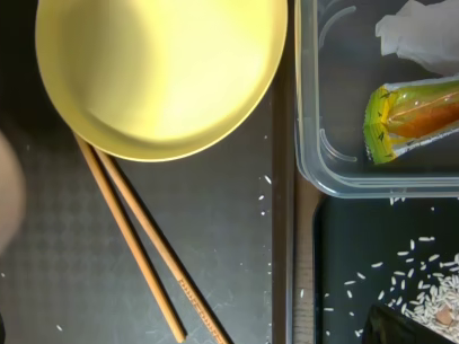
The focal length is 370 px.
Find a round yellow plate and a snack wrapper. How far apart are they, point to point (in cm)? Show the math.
Round yellow plate: pixel (157, 67), depth ~ 27.7 cm
Snack wrapper: pixel (421, 111), depth ~ 21.8 cm
Difference across the image ~ 16.9 cm
Depth difference = 27.7 - 21.8 = 5.9 cm
Distance = sqrt(difference across the image**2 + depth difference**2) = sqrt(16.9**2 + 5.9**2) = 17.9 cm
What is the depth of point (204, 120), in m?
0.27
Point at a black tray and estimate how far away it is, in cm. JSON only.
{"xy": [365, 229], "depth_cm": 25.4}
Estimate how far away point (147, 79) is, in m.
0.28
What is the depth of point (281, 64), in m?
0.26
